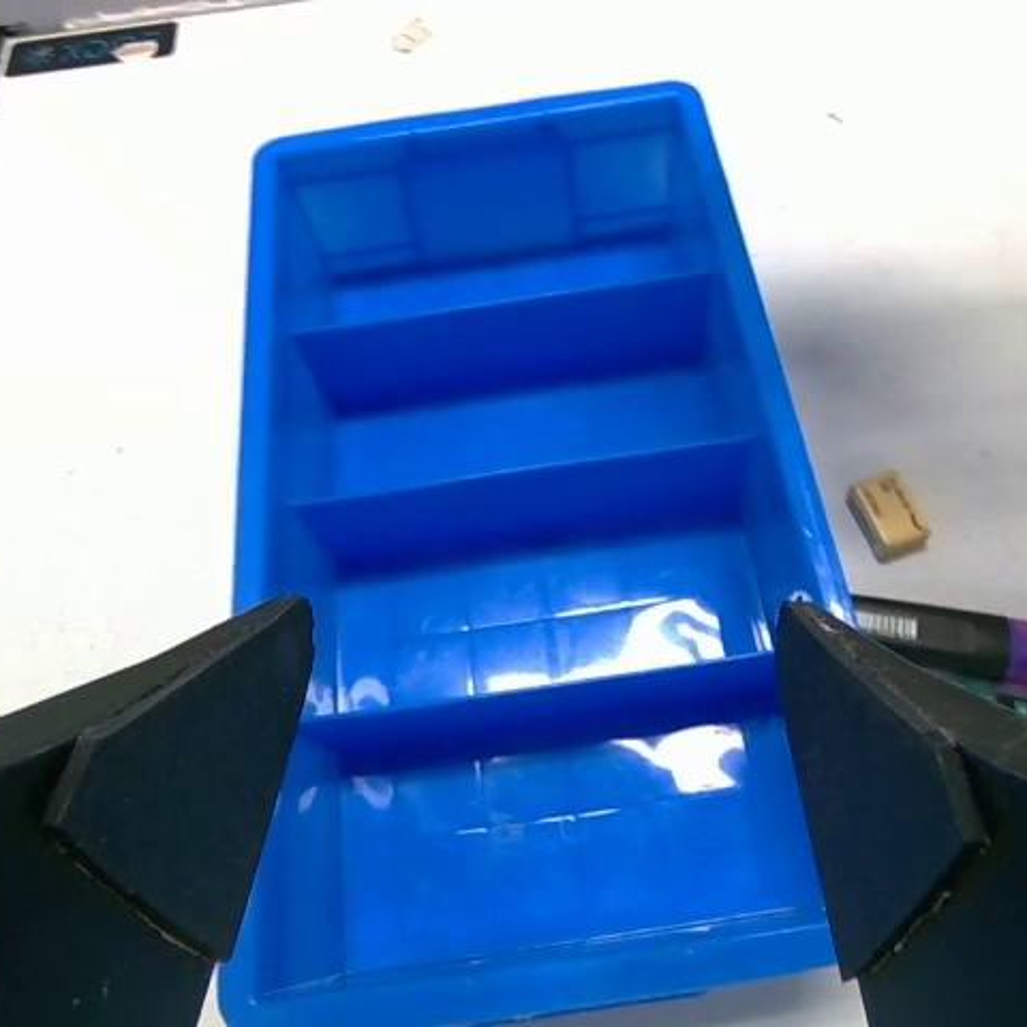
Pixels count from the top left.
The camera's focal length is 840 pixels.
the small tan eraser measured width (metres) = 0.024
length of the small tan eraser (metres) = 0.034
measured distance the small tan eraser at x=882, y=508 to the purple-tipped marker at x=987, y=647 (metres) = 0.070
